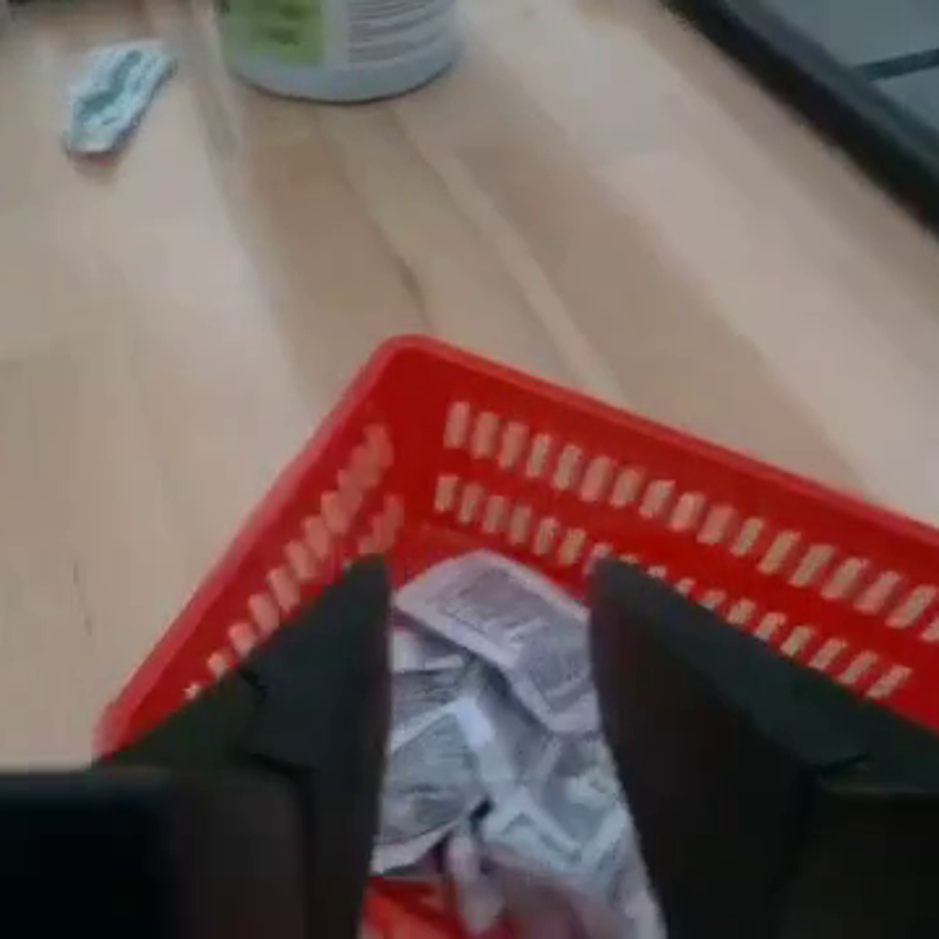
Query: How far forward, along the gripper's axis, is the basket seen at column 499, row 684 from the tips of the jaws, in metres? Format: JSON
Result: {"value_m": 0.078}
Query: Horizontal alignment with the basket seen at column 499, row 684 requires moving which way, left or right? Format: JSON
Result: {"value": "right"}
